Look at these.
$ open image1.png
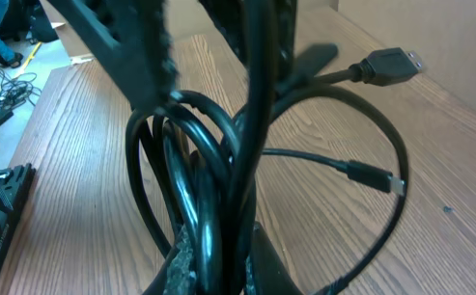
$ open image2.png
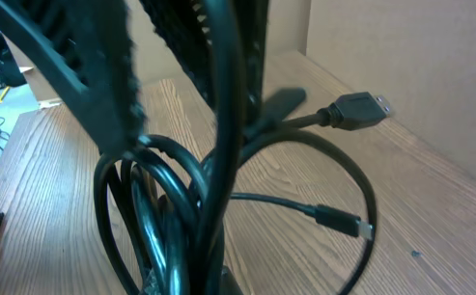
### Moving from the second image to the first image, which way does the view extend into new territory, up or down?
Down

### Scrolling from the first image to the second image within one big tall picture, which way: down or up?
Up

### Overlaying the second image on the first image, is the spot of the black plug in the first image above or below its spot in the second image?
Above

